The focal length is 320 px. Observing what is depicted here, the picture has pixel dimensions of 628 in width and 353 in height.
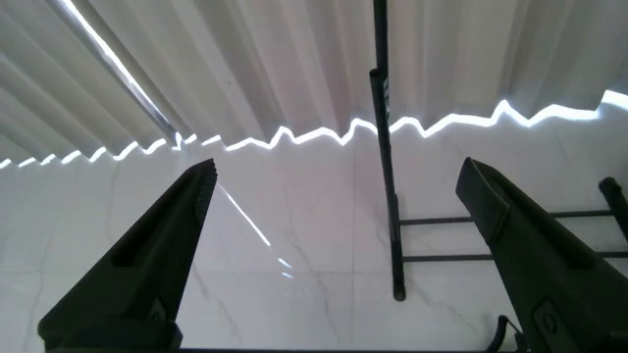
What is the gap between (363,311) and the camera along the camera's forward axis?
101.8cm

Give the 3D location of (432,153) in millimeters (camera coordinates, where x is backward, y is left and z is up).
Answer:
(-1289, -490, 105)

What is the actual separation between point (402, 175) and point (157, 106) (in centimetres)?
114.9

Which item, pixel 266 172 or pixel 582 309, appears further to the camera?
pixel 266 172

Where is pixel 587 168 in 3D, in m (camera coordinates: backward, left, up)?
(-1.112, -0.977, 0.041)

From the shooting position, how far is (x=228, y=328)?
42.94 inches

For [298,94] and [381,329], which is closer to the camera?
[381,329]

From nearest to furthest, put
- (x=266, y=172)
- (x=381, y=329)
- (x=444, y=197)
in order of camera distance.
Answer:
(x=381, y=329) → (x=444, y=197) → (x=266, y=172)

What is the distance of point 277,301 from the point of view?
3.625ft

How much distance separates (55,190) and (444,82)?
199.0 centimetres

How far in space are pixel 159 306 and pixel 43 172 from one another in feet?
7.18

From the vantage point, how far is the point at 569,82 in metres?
1.16

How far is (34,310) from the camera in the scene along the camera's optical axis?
129.3cm

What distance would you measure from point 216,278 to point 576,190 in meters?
1.32

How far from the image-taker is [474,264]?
3.356ft

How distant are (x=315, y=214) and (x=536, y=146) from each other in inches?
34.72

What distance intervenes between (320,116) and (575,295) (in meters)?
1.35

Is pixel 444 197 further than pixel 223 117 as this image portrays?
No

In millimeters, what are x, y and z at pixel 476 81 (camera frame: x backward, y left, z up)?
(-1213, -634, 375)

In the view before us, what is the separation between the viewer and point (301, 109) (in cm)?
141.4

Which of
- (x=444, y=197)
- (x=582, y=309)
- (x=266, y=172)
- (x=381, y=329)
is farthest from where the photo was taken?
(x=266, y=172)

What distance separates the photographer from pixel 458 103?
4.285ft

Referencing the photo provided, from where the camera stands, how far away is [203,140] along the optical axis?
1.63 metres
